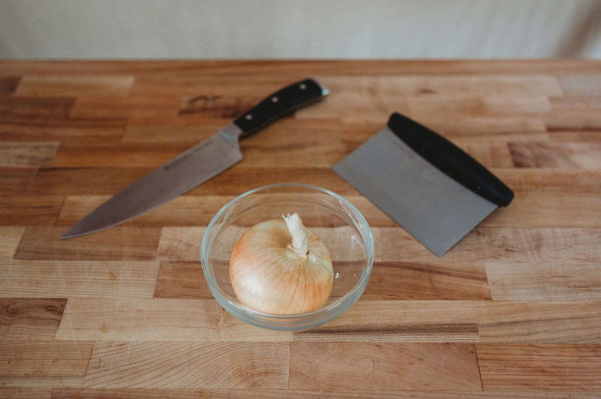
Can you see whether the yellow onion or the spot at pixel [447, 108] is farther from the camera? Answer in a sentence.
The spot at pixel [447, 108] is the more distant one.
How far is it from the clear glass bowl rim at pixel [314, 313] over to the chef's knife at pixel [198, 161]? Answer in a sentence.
I'd say 21.6 centimeters.
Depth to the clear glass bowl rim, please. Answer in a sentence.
The camera is 55.0 centimeters from the clear glass bowl rim.
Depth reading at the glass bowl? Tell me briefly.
Estimated at 64.9 centimeters.
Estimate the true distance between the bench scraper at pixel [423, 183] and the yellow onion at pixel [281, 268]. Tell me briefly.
Somewhere around 19.4 centimeters.
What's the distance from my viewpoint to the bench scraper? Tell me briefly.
Looks like 67.3 centimeters.
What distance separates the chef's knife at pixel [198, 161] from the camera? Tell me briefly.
Roughly 68.9 centimeters from the viewpoint.
